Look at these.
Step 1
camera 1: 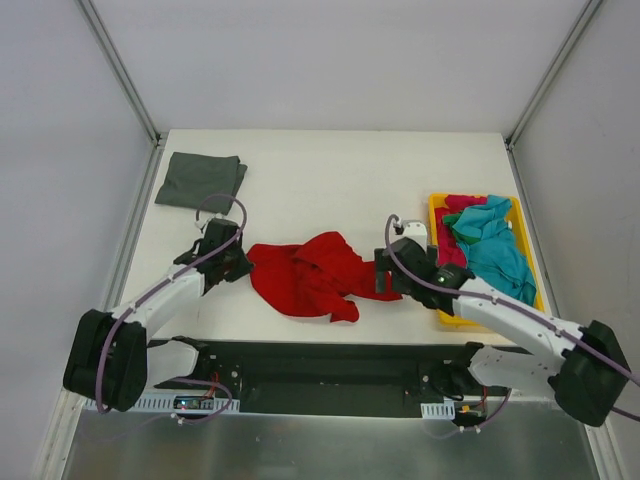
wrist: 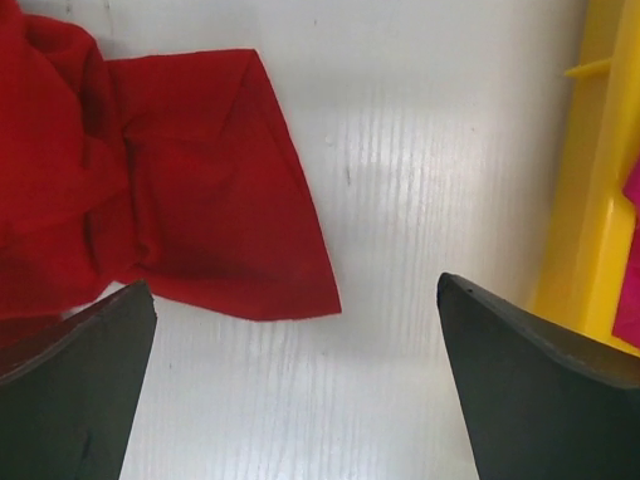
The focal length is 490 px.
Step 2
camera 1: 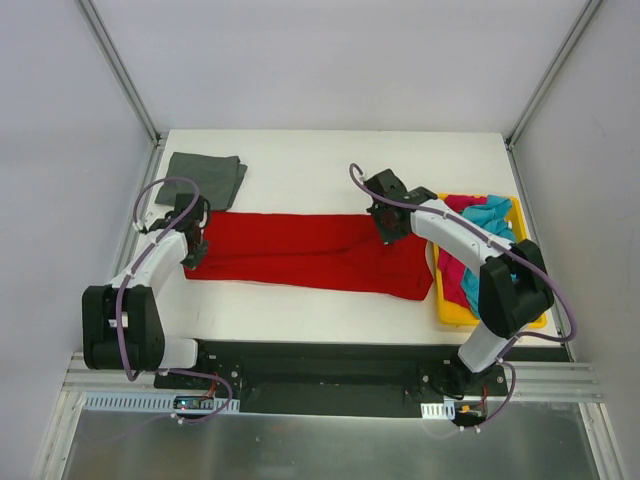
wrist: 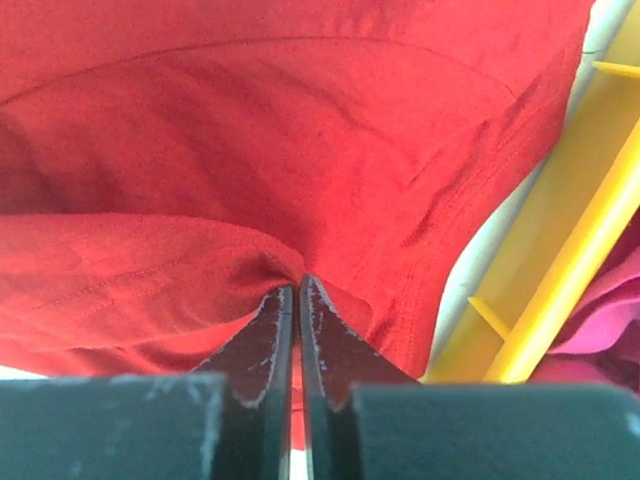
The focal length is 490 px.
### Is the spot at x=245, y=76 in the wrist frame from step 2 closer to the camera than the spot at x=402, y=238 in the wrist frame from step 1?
yes

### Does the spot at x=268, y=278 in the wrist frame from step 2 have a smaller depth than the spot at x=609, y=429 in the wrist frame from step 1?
no

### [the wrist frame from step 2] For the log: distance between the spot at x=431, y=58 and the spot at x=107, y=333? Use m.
0.165 meters

